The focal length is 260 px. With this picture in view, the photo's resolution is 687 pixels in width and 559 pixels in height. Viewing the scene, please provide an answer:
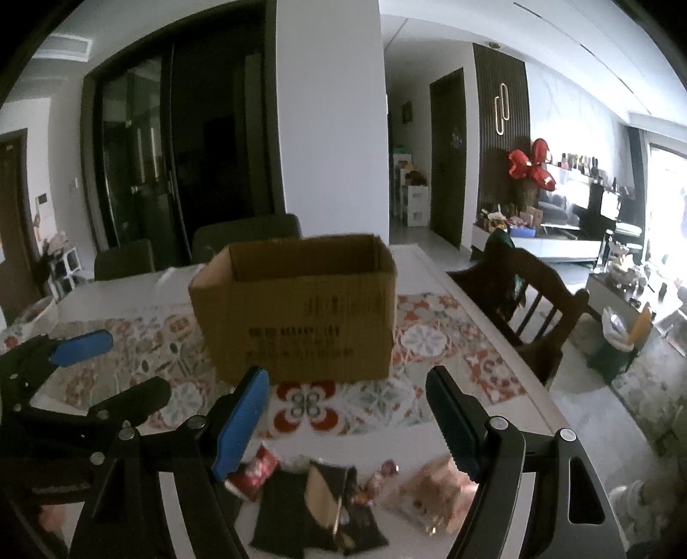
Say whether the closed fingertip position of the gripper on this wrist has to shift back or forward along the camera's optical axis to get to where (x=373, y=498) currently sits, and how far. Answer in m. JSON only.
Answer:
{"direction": "forward", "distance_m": 0.060}

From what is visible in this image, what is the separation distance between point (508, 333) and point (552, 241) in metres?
2.388

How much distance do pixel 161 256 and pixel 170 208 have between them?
1.227 ft

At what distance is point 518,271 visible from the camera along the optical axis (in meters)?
0.557

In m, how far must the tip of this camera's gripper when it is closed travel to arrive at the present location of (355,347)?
0.170

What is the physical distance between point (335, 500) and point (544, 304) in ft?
6.983

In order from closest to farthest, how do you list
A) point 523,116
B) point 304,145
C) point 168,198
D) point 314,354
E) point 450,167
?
1. point 314,354
2. point 304,145
3. point 168,198
4. point 523,116
5. point 450,167

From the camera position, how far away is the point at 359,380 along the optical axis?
12.96 inches

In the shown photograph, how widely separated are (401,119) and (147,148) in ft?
12.761

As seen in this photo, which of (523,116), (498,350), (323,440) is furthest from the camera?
(523,116)

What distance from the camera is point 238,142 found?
1.342 meters

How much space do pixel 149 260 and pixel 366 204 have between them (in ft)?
3.789

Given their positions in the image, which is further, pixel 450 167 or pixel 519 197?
pixel 450 167

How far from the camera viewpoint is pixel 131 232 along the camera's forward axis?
143.1 cm

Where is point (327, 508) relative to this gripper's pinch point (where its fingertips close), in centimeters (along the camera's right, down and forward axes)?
(-1.9, 14.5, 4.4)

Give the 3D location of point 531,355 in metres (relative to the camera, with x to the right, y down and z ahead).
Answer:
(0.339, 0.110, 0.396)

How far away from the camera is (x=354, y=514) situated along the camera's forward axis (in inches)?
6.85

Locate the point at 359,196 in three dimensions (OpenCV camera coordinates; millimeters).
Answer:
(64, -567, 1432)

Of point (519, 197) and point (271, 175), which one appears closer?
point (271, 175)

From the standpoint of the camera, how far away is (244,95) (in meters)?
1.198

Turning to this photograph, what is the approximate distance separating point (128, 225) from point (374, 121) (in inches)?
71.69

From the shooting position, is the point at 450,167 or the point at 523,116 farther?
the point at 450,167

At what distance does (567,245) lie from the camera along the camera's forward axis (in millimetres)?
2116

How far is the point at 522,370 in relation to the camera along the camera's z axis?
31.5 cm

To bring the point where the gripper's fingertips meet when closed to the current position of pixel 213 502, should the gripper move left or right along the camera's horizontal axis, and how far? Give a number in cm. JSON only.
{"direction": "left", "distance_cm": 3.4}

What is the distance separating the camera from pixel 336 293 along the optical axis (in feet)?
0.853

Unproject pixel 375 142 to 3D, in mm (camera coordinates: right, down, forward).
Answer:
(152, -846, 1282)
